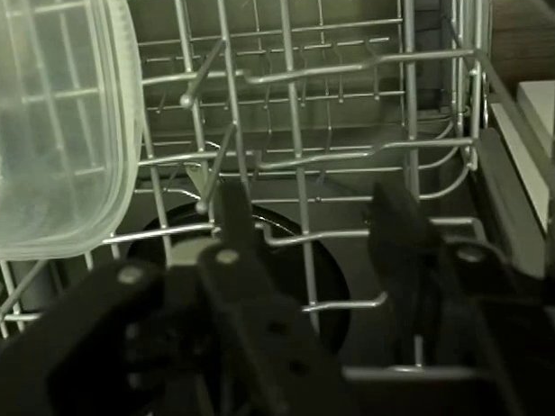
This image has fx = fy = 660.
the spot at <10, 94> depth (from camera) - 0.221 meters
the spot at <150, 315> camera distance - 0.118 meters
the spot at <436, 301> z distance from camera - 0.136 meters
distant one of the spot at <450, 393>, the spot at <45, 187> - The spot at <45, 187>
depth at the spot at <549, 321> - 0.106 meters
the spot at <24, 360> z distance from camera - 0.095 meters
